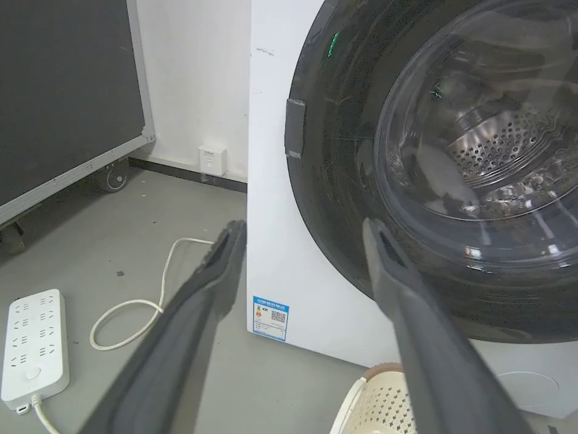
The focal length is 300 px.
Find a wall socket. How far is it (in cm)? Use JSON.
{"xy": [212, 151], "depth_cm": 103.5}
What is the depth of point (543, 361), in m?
0.439
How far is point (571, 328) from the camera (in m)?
0.331
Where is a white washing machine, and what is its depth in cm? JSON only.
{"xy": [477, 121], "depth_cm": 33.3}
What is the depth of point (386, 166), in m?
0.360
